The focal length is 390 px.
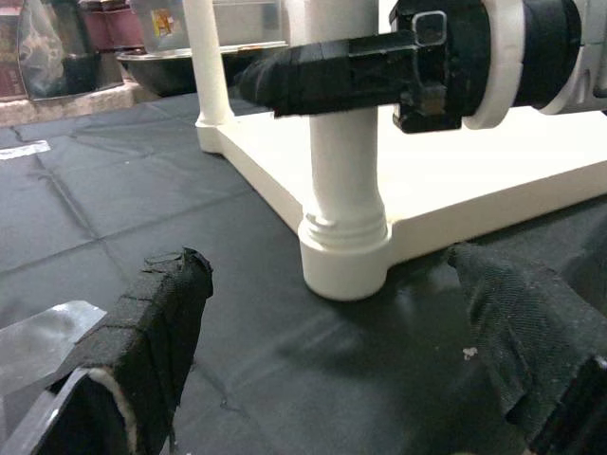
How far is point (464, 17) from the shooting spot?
0.463 ft

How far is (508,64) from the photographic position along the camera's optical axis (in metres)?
0.143

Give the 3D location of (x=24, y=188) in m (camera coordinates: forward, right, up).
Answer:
(0.403, -0.294, 0.041)

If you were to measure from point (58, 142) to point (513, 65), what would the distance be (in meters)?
0.598

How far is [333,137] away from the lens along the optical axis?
0.618 feet

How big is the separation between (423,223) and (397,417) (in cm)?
12.3

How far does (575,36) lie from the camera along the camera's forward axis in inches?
5.73

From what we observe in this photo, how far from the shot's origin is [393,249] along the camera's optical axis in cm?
24.4

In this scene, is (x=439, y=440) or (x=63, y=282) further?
(x=63, y=282)

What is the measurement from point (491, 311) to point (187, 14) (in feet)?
1.482

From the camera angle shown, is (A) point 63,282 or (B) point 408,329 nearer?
(B) point 408,329

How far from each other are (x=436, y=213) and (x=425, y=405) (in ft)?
0.398

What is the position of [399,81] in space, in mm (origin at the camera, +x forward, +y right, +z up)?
(145, 36, 56)

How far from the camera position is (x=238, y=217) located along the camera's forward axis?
328mm

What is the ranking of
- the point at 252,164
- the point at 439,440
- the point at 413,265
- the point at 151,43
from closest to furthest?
1. the point at 439,440
2. the point at 413,265
3. the point at 252,164
4. the point at 151,43

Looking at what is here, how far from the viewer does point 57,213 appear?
347 mm

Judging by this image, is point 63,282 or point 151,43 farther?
point 151,43

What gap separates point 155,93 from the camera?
0.950 metres

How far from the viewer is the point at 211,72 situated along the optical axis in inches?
17.37

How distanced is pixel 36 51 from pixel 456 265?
1.173 meters

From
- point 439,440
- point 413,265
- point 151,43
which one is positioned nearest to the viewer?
point 439,440

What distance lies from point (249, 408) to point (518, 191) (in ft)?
0.748

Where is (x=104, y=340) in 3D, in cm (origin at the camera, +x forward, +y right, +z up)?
(6.4, -3.3, -1.9)
